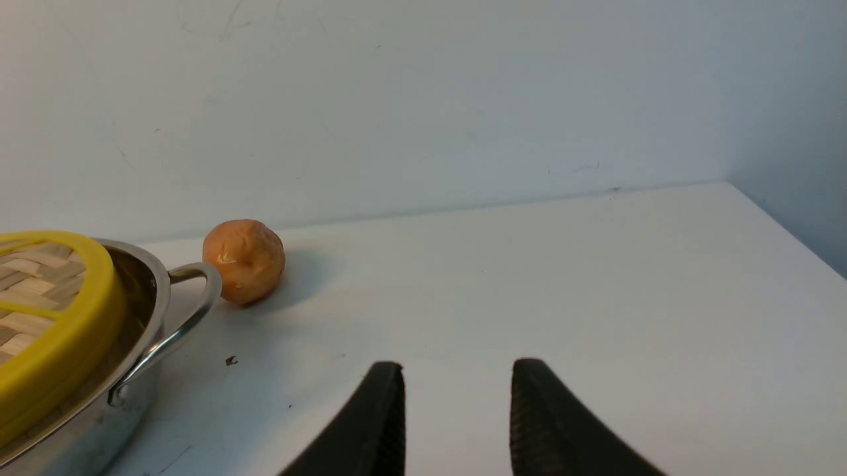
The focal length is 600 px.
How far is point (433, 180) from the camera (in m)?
0.60
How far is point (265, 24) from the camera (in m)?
0.52
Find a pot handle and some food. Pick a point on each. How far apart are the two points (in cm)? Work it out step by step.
Pot handle: at (198, 270), depth ≈ 39.4 cm
Food: at (242, 246), depth ≈ 47.0 cm
Offset across the image ≈ 1.6 cm
Depth offset = 47.0 − 39.4 = 7.6 cm
Straight-line distance = √(offset across the image² + depth offset²) = √(1.6² + 7.6²) = 7.8 cm
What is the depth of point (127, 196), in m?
0.60
